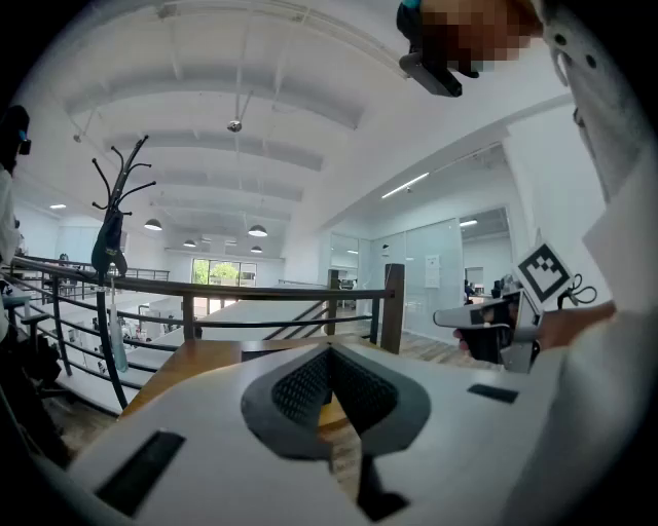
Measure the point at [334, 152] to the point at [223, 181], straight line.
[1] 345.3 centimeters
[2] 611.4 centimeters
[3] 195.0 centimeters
[1]
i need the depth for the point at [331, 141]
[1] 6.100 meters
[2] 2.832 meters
[2]
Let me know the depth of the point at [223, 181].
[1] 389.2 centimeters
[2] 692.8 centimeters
[1]
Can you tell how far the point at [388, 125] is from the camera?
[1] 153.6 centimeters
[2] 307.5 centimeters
[1]
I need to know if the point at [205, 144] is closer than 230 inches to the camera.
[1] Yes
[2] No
[1]
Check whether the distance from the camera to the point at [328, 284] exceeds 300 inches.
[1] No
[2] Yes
[1]
